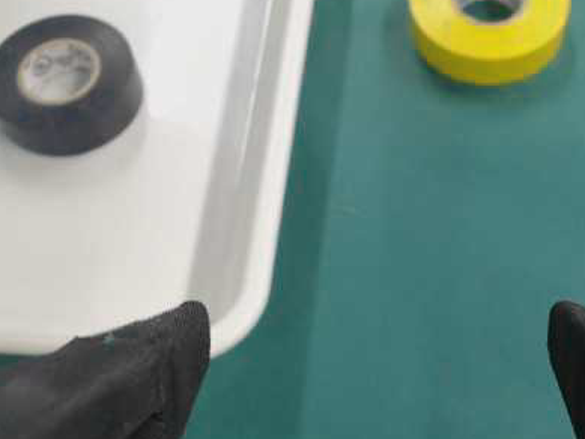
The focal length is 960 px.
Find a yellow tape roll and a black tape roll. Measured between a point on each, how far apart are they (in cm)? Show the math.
Yellow tape roll: at (488, 0), depth: about 46.8 cm
Black tape roll: at (63, 83), depth: about 44.6 cm
Difference across the image: about 20.6 cm
Depth difference = 46.8 - 44.6 = 2.2 cm
Straight-line distance = sqrt(difference across the image^2 + depth difference^2) = sqrt(20.6^2 + 2.2^2) = 20.7 cm
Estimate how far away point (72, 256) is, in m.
0.41
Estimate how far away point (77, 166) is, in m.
0.43
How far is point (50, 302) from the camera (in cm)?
39.9
